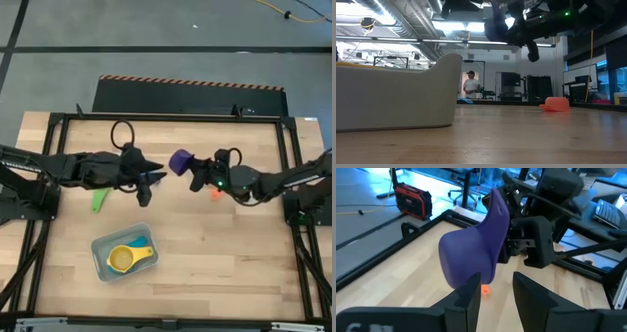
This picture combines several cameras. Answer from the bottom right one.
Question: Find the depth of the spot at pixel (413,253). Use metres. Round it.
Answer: 0.50m.

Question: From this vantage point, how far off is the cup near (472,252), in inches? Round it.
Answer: 6in.

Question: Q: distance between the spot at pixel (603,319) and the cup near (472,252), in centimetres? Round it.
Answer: 13cm.

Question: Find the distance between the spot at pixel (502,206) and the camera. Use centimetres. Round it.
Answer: 13cm.

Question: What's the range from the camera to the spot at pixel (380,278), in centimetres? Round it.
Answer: 40cm.

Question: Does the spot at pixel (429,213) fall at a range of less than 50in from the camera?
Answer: No.

